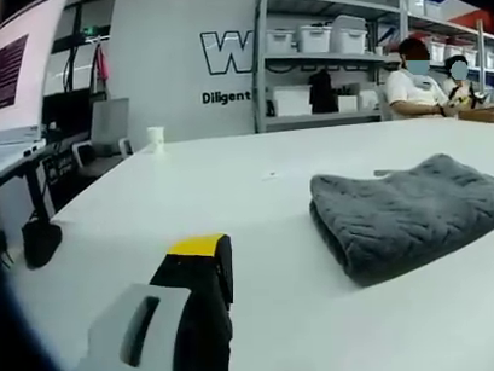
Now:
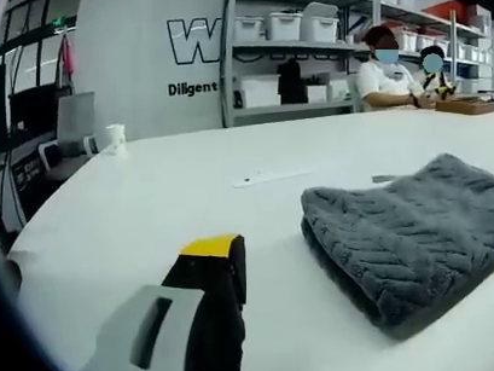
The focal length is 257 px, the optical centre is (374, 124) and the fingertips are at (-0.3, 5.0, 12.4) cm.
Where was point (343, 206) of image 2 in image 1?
[342, 189]
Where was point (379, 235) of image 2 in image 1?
[364, 209]
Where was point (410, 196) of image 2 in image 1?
[401, 186]
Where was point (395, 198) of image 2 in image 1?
[388, 187]
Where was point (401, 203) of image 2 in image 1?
[391, 190]
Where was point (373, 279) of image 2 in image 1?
[351, 239]
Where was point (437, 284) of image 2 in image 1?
[397, 244]
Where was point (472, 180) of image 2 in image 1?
[457, 175]
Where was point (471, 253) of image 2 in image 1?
[433, 227]
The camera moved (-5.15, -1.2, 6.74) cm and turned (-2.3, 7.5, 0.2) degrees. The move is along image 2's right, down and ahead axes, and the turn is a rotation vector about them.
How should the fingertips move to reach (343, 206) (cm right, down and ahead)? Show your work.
Match in image 1: (342, 189)
Lens distortion: small
With the camera's turn undone = (342, 189) rotated by (2.3, -7.5, -0.2) degrees = (308, 180)
Parallax in x = 308 − 343 = -35 px
Pixels from centre = 308 − 374 = -66 px
Depth = (focal length × move right − pixels from centre × move ahead) / parallax = (257 × (-5.15) − (-66) × 6.74) / (-35) = (-1323.55 − (-444.84)) / (-35) = -878.71 / (-35) = 25.1 cm
Right of the camera ≈ -3.1 cm
Down from the camera ≈ 8.3 cm
From the fingertips = (right, down, depth) − fingertips = (-3.1, 8.3, 25.1) − (-0.3, 5.0, 12.4) = (-2.8, 3.3, 12.7) cm
Between the fingers? no
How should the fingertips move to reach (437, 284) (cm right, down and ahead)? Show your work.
Match in image 1: (397, 244)
Lens distortion: too large to triangulate
Depth ≈ 14.9 cm
Right of the camera ≈ 4.4 cm
Down from the camera ≈ 11.1 cm
From the fingertips = (right, down, depth) − fingertips = (4.4, 11.1, 14.9) − (-0.3, 5.0, 12.4) = (4.7, 6.1, 2.5) cm
Between the fingers? no
